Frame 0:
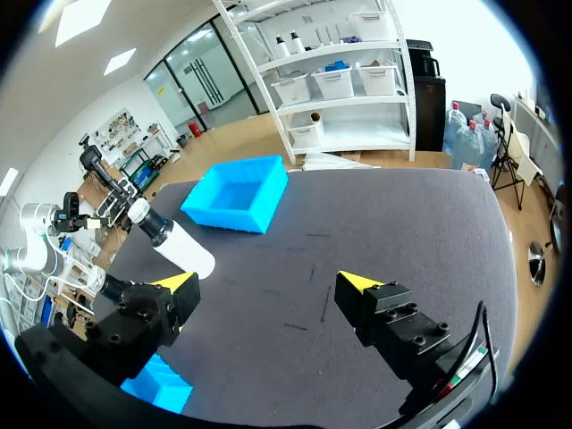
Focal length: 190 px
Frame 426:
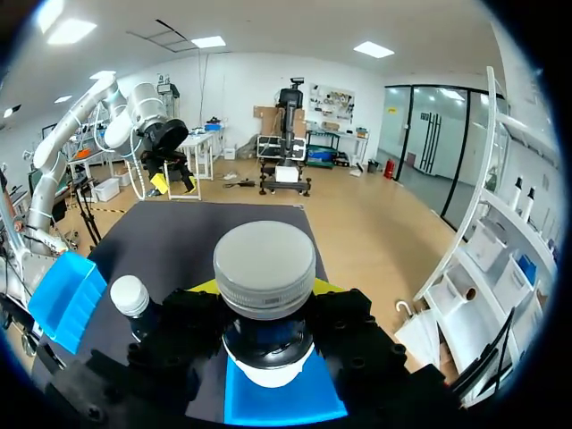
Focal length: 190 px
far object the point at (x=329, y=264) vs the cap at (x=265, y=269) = the point at (x=329, y=264)
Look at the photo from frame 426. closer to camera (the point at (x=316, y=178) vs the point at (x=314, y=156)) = the point at (x=316, y=178)
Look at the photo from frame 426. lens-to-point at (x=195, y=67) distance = 118.0 inches
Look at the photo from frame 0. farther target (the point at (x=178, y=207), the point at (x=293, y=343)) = the point at (x=178, y=207)
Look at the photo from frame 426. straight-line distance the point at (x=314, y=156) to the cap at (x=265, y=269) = 157.5 inches
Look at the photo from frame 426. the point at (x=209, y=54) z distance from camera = 113.7 inches
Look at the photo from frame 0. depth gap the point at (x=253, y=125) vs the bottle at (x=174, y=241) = 111.3 inches
